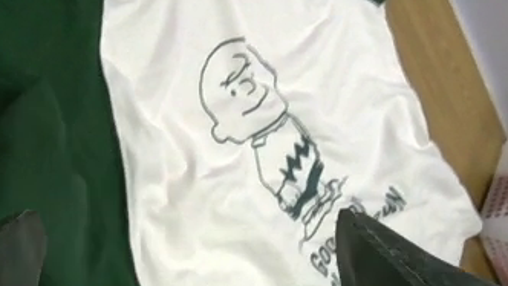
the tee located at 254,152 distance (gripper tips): 14.6 inches.
